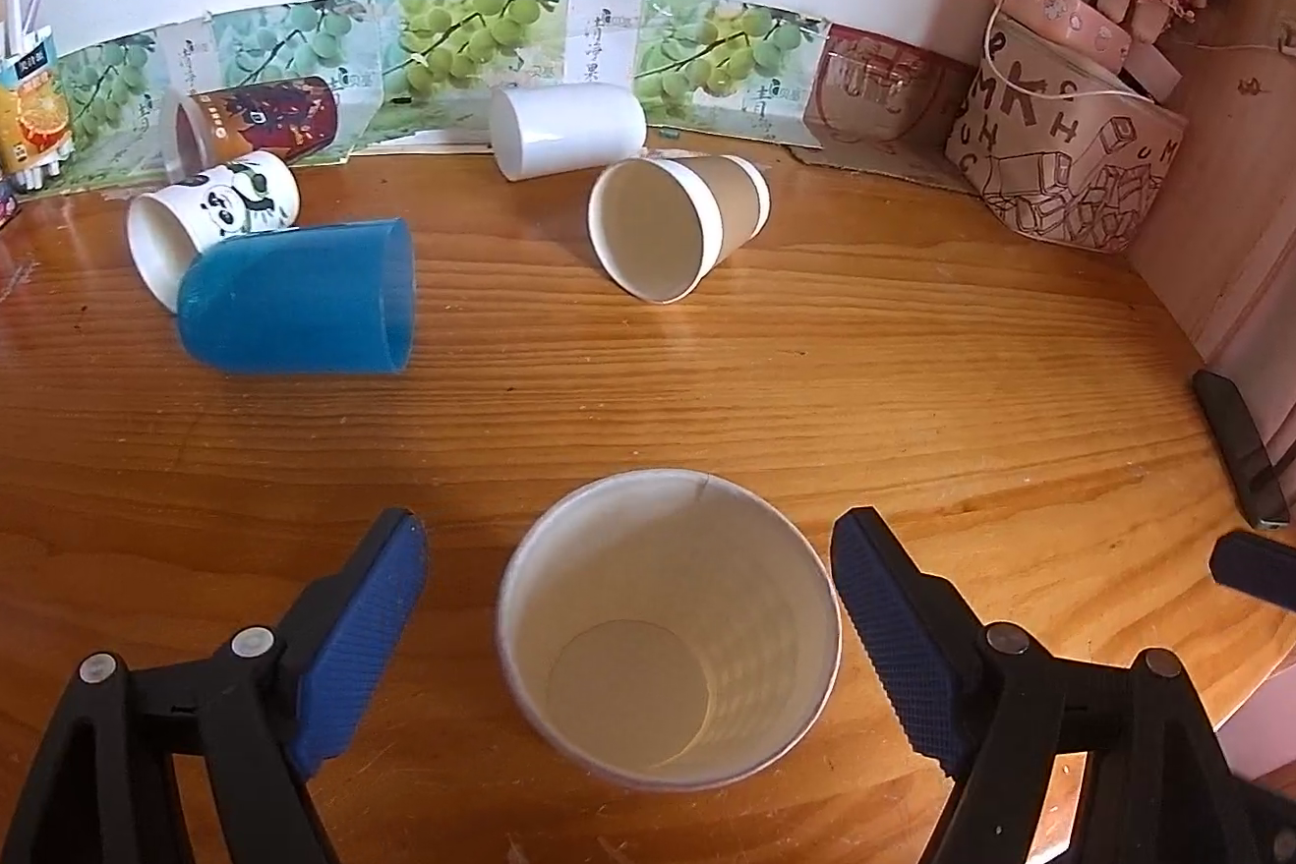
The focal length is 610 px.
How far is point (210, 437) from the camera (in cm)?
21.6
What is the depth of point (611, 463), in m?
0.238
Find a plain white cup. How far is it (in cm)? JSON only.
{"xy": [548, 131], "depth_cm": 34.3}
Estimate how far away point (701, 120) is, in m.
0.470
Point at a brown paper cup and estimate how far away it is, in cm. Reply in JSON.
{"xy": [662, 219], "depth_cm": 28.1}
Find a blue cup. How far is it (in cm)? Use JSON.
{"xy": [313, 299], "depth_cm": 21.2}
